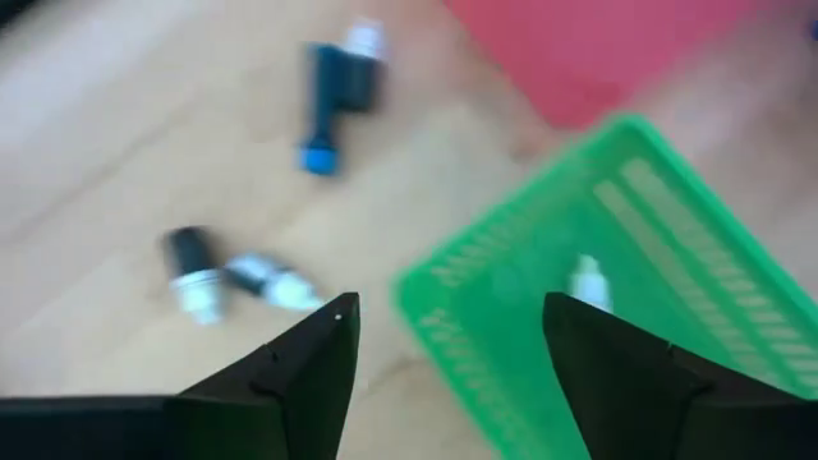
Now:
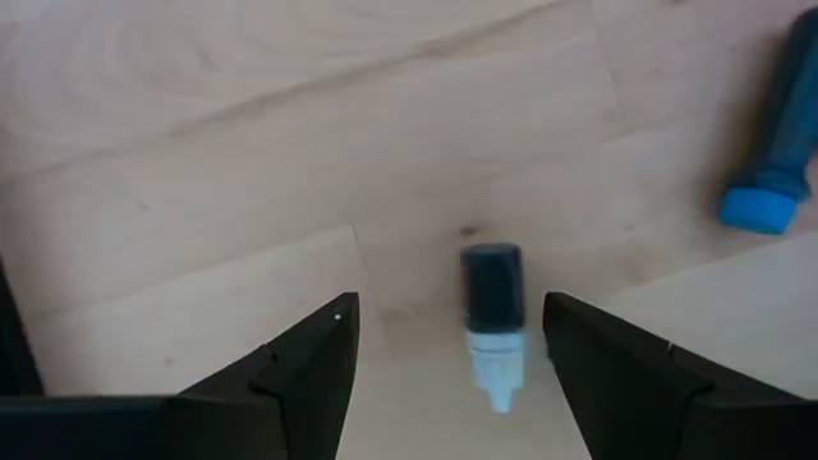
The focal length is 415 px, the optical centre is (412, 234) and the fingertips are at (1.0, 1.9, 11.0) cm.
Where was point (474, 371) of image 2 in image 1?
[177, 298]
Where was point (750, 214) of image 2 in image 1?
[315, 165]
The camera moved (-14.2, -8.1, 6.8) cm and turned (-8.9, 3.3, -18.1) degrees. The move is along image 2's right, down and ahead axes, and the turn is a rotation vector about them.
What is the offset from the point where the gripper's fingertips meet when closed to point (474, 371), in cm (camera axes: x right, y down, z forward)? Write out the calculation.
In image 1: (177, 298)
Lens distortion: small
Without the rotation = (177, 298) rotated by (8.9, -3.3, 18.1) degrees = (146, 153)
Shift in x = 146 − 474 = -328 px
Pixels from centre = 146 − 412 = -266 px
Depth = (focal length × move right − pixels from centre × move ahead) / shift = (415 × (-14.2) − (-266) × 6.8) / (-328) = (-5893 − (-1808.8)) / (-328) = -4084.2 / (-328) = 12.5 cm
Right of the camera = (x − centre x) × depth / focal length = (474 − 412) × 12.5 / 415 = 1.9 cm
Down from the camera = (y − centre y) × depth / focal length = (371 − 234) × 12.5 / 415 = 4.1 cm
From the fingertips = (right, down, depth) − fingertips = (1.9, 4.1, 12.5) − (1.0, 1.9, 11.0) = (0.9, 2.2, 1.5) cm
Is that point where the fingertips would close? no
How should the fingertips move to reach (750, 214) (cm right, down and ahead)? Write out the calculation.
In image 1: (315, 165)
Lens distortion: small
Without the rotation = (315, 165) rotated by (8.9, -3.3, 18.1) degrees = (323, 63)
Shift in x = 323 − 750 = -427 px
Pixels from centre = 323 − 412 = -89 px
Depth = (focal length × move right − pixels from centre × move ahead) / shift = (415 × (-14.2) − (-89) × 6.8) / (-427) = (-5893 − (-605.2)) / (-427) = -5287.8 / (-427) = 12.4 cm
Right of the camera ≈ 10.3 cm
Down from the camera ≈ -0.6 cm
From the fingertips = (right, down, depth) − fingertips = (10.3, -0.6, 12.4) − (1.0, 1.9, 11.0) = (9.3, -2.5, 1.4) cm
Is that point where the fingertips would close? no
